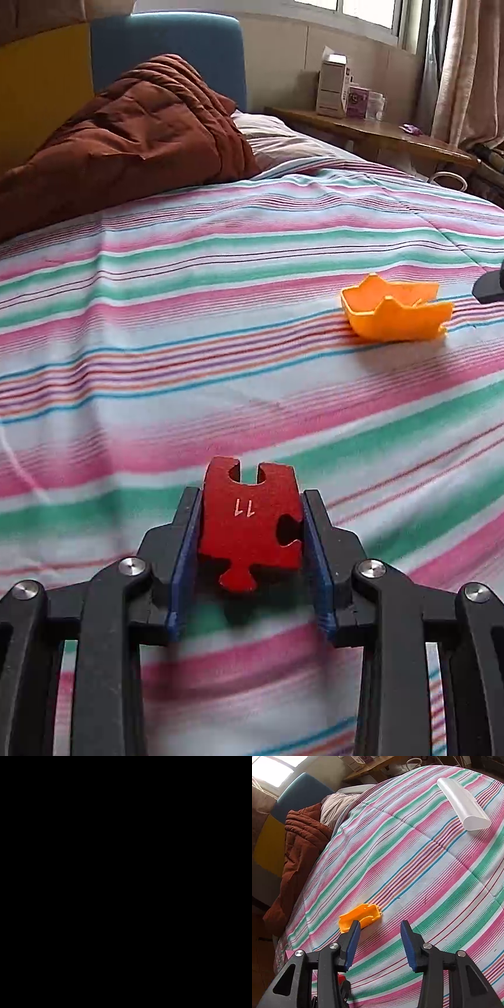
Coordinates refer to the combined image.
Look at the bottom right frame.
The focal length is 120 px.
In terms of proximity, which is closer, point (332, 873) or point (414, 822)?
point (414, 822)

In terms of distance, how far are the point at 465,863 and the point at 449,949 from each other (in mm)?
105

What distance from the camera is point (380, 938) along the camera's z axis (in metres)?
0.149

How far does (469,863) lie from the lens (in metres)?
0.116

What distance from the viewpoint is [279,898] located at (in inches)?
12.17

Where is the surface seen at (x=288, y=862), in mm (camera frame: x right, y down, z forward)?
(-314, -75, 330)

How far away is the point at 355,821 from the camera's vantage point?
10.97 inches

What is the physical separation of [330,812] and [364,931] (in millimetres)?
446

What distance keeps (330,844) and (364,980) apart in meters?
0.333

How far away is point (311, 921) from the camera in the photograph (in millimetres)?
252

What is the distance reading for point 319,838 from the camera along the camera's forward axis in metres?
0.327

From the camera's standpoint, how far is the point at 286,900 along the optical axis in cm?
30.8

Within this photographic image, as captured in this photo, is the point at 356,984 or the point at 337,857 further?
the point at 337,857

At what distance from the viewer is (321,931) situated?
0.221 m

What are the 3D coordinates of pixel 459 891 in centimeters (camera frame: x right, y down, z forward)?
(9.4, 1.0, 11.4)

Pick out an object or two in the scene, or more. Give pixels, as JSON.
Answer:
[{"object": "clear plastic case", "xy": [463, 804]}]

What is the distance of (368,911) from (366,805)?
0.280 metres

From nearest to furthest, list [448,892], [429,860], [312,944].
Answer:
[448,892] < [429,860] < [312,944]
